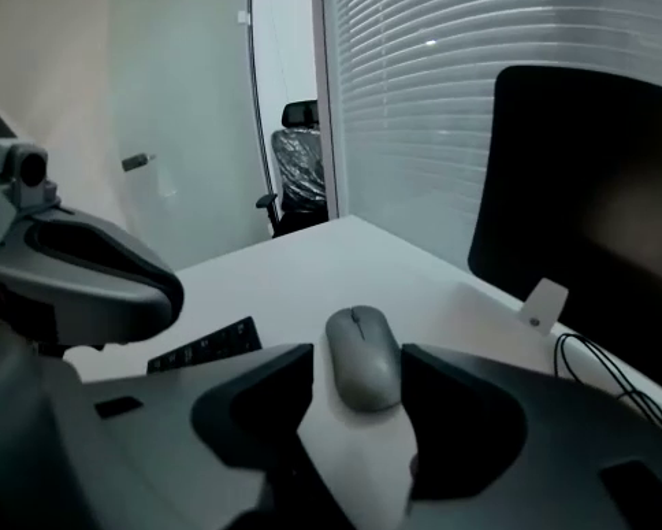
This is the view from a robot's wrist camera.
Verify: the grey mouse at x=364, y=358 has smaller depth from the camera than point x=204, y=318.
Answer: yes
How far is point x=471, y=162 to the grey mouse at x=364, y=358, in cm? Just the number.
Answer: 26.1
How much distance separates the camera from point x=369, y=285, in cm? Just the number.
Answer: 27.5
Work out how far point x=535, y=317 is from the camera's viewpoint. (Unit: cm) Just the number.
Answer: 16.5
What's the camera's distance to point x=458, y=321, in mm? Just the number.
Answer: 203
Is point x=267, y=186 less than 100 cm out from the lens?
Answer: no
